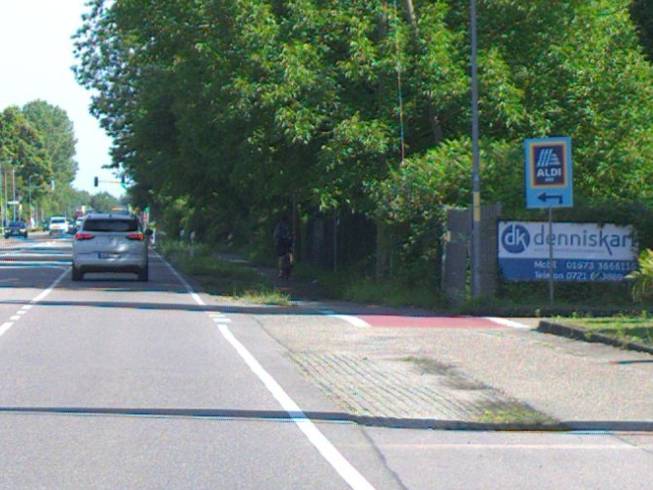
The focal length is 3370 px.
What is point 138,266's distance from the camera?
79.8 metres

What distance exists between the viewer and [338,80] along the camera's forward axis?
69839mm

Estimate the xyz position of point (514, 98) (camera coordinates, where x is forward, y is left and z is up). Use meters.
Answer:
(70.71, -3.95, 3.04)

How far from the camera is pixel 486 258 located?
203ft

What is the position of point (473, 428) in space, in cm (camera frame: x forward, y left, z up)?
(2461, -107, -133)

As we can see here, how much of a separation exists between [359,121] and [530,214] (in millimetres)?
13371

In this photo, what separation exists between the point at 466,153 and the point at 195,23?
33.9 feet

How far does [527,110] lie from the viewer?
7048 centimetres

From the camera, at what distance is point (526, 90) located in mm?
70586

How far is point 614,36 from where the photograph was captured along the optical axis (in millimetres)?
70946

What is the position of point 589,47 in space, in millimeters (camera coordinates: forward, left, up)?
(70828, -5523, 4117)

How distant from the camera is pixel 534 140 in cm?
6376

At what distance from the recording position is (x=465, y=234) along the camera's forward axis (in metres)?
63.0

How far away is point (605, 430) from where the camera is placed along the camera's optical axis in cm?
2463
